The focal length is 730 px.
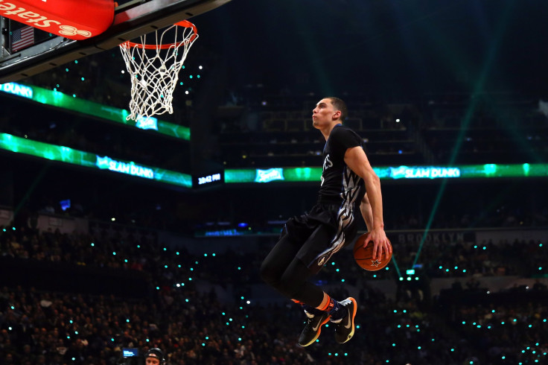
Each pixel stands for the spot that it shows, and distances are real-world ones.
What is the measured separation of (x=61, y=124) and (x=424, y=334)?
17.7 metres

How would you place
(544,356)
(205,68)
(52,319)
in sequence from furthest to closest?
(205,68) > (544,356) > (52,319)

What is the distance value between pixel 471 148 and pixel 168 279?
57.2ft

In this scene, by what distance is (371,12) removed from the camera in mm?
35094

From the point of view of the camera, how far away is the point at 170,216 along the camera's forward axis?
38.0 m

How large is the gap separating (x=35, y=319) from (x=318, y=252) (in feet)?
52.8

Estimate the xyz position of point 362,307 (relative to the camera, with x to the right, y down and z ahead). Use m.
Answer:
(3.72, 5.25, 30.62)

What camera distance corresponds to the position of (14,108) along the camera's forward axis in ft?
97.4

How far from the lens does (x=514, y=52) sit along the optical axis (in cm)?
3828

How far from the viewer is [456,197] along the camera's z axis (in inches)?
1547

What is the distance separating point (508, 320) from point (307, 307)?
2362cm

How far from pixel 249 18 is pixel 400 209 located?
42.4ft

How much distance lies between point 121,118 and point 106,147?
1613 millimetres

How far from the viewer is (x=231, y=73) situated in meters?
40.1

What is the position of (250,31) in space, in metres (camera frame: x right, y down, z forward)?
(-1.19, -7.67, 36.97)

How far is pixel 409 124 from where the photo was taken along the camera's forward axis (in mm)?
37906

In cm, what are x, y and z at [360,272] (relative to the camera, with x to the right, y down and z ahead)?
(404, 418, 3384)

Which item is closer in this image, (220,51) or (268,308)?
(268,308)

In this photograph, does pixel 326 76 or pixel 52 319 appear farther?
pixel 326 76

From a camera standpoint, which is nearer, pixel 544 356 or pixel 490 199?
pixel 544 356

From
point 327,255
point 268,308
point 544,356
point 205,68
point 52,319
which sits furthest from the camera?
point 205,68

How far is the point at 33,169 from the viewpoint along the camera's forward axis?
3114 cm

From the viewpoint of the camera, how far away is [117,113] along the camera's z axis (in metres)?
32.8
